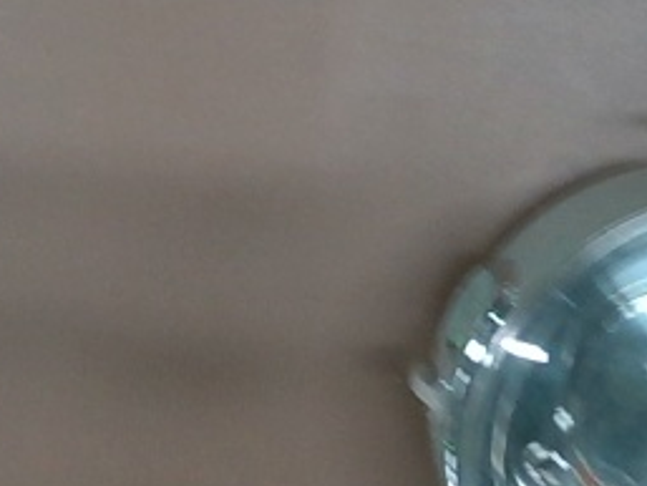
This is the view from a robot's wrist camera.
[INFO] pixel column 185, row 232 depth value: 55.1 cm
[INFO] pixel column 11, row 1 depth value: 54.3 cm
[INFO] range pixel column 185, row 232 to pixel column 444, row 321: 15.3 cm
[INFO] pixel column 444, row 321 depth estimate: 54.1 cm
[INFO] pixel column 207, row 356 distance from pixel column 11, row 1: 22.8 cm
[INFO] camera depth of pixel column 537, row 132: 52.5 cm
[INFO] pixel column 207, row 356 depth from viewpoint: 56.0 cm
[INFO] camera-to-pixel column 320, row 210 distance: 54.2 cm
